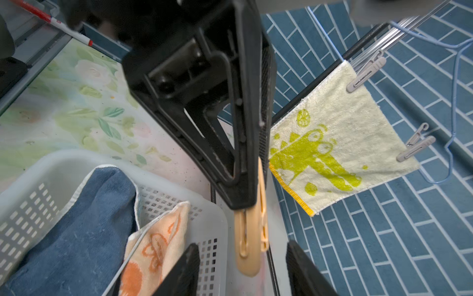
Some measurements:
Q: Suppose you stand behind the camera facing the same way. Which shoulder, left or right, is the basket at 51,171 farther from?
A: right
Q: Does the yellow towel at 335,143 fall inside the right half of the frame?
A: yes
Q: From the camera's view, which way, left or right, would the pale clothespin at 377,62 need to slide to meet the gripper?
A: left
